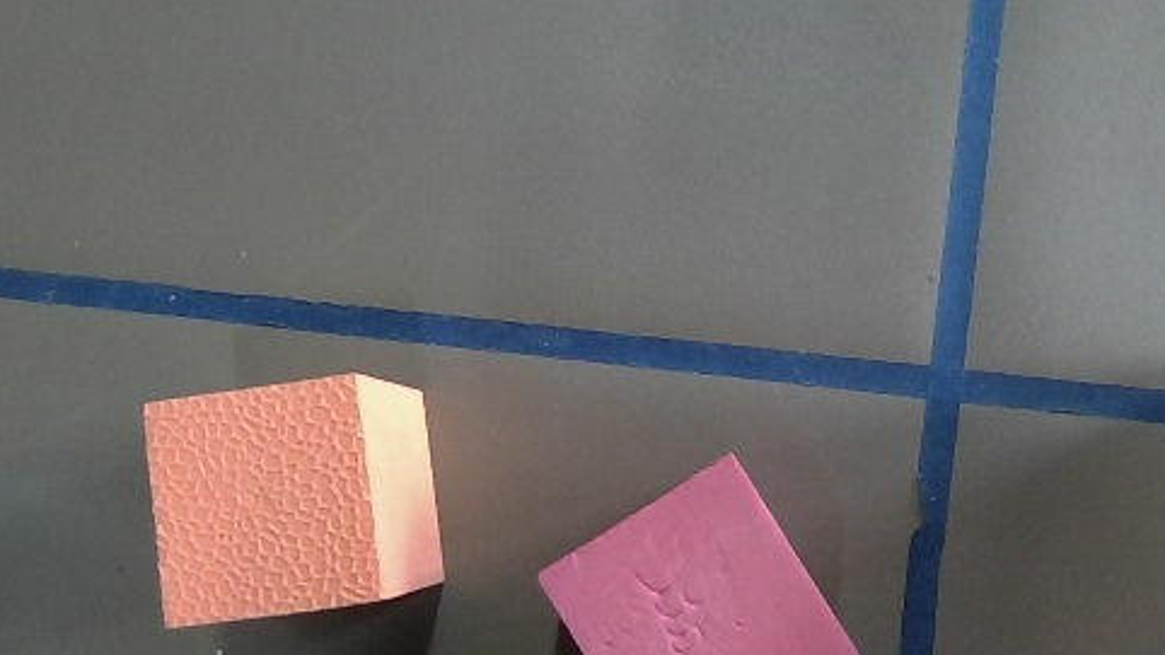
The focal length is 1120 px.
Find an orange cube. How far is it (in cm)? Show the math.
Position in the image: (291, 489)
Edge pixels: (155, 513), (431, 480)
Apparent size = sqrt((431 - 155)^2 + (513 - 480)^2) = 278 px
Actual size: about 7.8 cm
Distance from the camera = focal length * actual size / apparent size = 1120 * 7.8 / 278 = 31.4 cm
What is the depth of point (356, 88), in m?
0.36
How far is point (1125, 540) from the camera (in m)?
0.33
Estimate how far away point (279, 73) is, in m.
0.36
